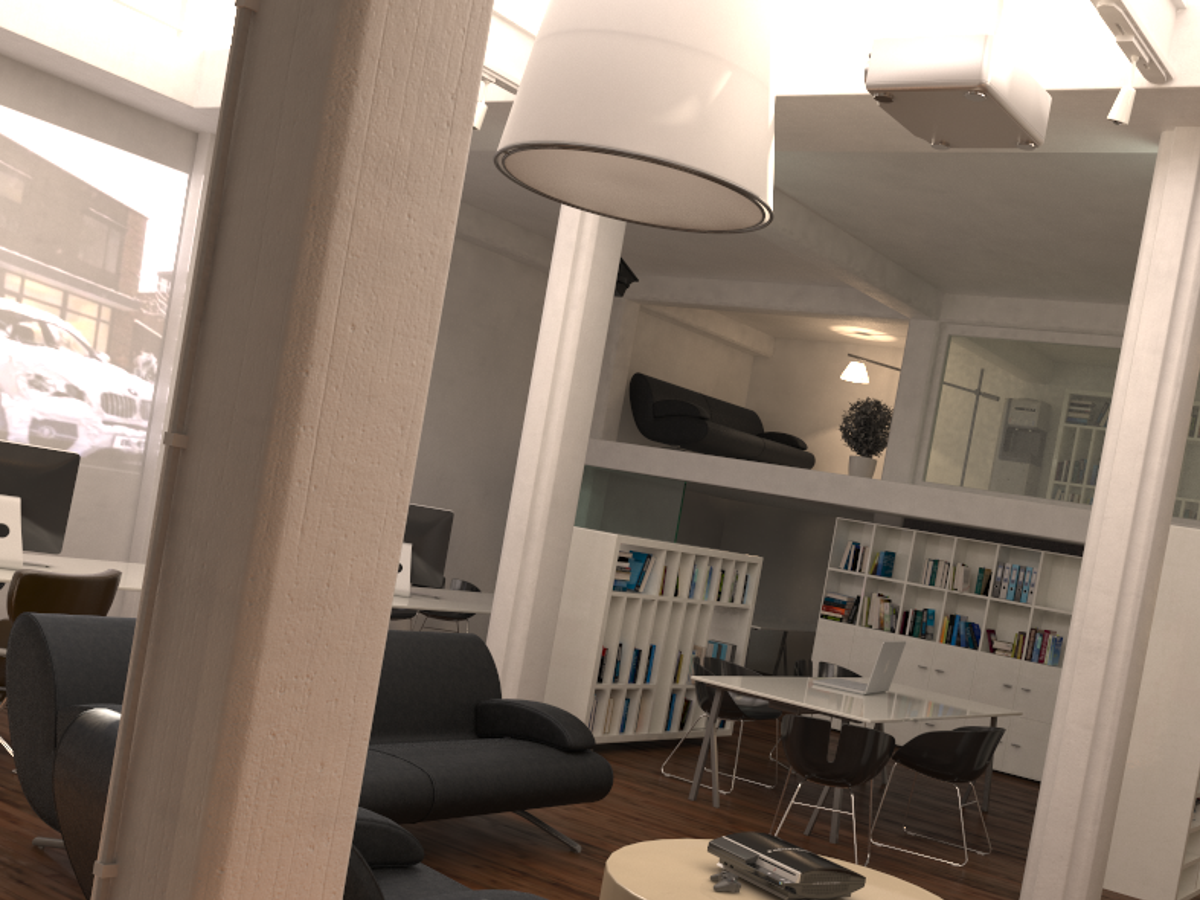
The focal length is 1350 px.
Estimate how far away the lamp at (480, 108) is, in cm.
968.6
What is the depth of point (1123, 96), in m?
7.21
